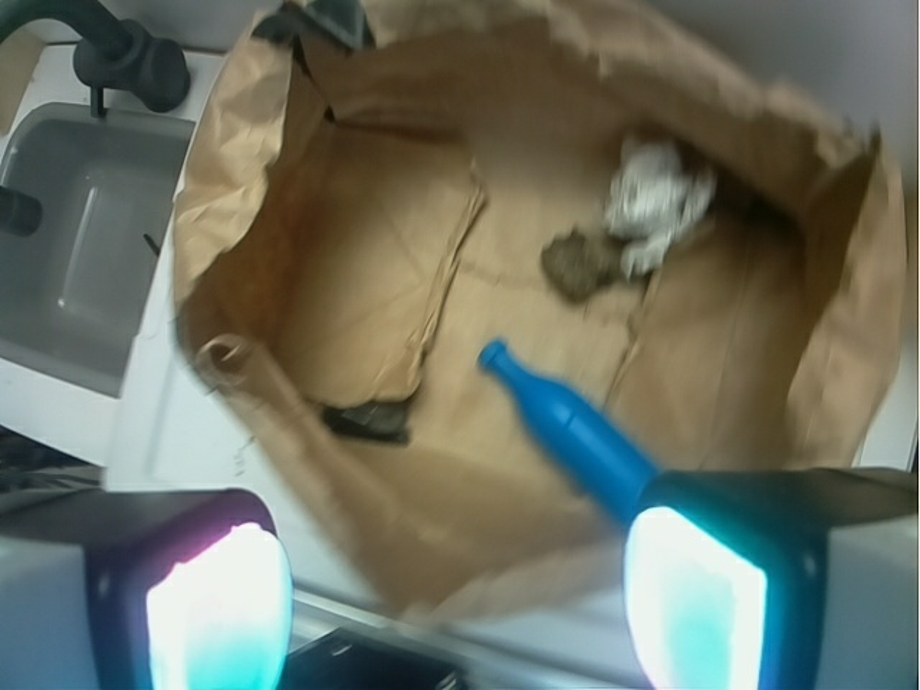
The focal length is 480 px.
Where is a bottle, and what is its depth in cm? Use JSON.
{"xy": [572, 427], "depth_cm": 22.4}
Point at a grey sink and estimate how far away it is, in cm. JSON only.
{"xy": [86, 237], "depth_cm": 35.2}
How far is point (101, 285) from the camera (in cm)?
34.8
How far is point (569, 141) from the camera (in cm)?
25.2
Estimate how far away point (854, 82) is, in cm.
20.6
